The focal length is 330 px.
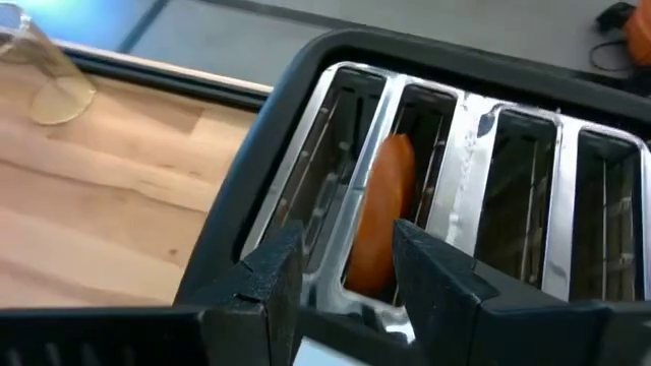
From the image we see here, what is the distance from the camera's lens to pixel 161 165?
1.181 feet

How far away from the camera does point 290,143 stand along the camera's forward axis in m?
0.189

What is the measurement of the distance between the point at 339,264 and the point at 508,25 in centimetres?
170.5

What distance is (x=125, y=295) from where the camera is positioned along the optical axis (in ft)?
1.002

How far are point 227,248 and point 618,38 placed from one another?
1.938 m

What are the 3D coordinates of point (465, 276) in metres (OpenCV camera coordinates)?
(0.030, 0.020, 0.069)

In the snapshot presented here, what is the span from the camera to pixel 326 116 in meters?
0.213

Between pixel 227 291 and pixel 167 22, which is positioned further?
pixel 167 22

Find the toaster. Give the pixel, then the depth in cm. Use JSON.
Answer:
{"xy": [305, 122], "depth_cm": 19.5}

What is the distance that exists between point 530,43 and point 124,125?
1624 millimetres

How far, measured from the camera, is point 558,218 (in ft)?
0.554

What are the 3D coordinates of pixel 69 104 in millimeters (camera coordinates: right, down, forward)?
(-293, -91, 378)

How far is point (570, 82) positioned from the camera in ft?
0.643

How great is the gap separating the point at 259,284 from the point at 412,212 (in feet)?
0.433

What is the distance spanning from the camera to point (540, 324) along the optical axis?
0.046 m

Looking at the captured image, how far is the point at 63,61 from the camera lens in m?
0.360

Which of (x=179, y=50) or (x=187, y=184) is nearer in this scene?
(x=187, y=184)

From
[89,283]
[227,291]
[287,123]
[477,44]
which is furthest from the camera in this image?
[477,44]
